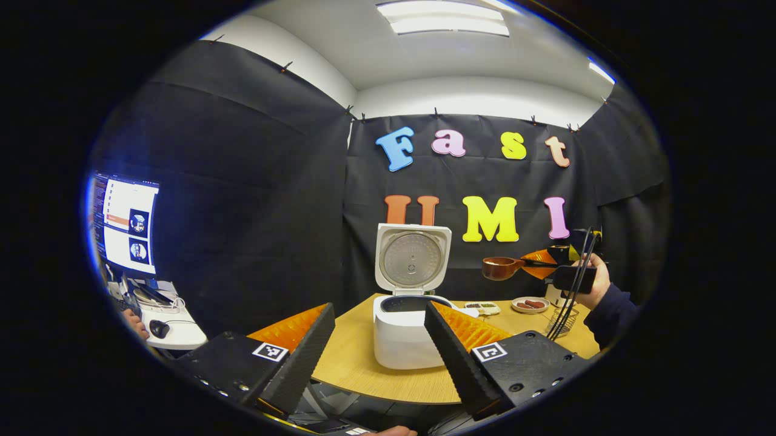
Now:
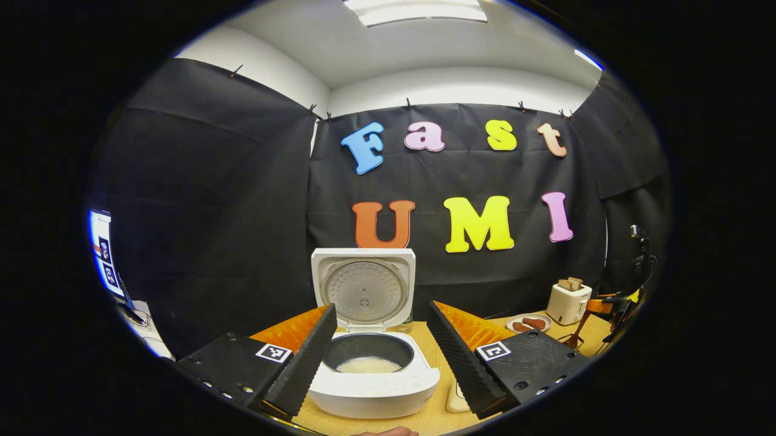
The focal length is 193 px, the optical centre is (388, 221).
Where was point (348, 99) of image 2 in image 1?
[376, 100]
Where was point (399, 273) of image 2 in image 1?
[440, 246]
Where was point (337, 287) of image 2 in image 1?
[393, 254]
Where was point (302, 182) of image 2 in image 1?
[340, 174]
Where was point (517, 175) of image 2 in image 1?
[525, 181]
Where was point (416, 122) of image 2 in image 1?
[442, 130]
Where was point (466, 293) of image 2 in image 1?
[477, 278]
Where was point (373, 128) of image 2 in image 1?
[405, 132]
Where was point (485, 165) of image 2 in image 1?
[498, 171]
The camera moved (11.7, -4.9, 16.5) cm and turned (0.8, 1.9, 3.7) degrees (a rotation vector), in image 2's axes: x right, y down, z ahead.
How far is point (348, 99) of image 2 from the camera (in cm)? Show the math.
Match in image 1: (376, 100)
Lens distortion: too large to triangulate
Depth ≈ 171.5 cm
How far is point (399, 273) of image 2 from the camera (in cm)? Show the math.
Match in image 1: (440, 246)
Lens distortion: too large to triangulate
Depth ≈ 40.1 cm
